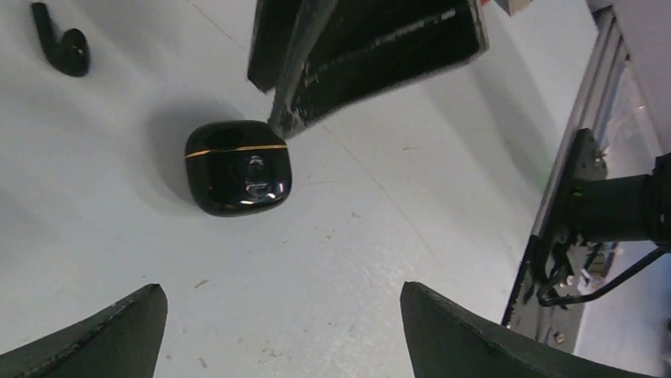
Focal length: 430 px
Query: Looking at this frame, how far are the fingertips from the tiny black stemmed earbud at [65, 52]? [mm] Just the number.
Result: 126
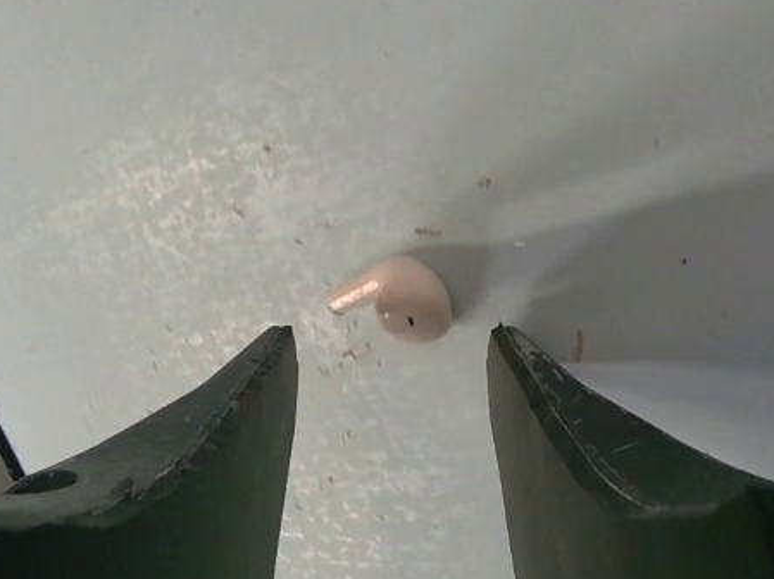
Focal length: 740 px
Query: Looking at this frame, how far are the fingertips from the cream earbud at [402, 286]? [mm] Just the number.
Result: 14
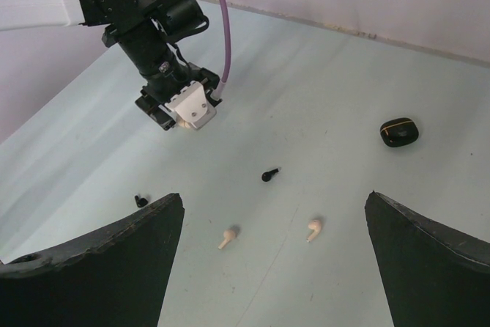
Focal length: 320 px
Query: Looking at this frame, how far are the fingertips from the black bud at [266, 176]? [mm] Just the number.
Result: 347
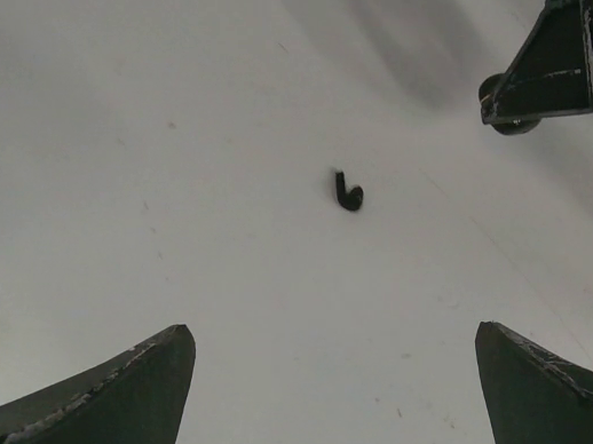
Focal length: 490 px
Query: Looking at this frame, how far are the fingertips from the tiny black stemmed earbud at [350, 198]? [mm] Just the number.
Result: 197
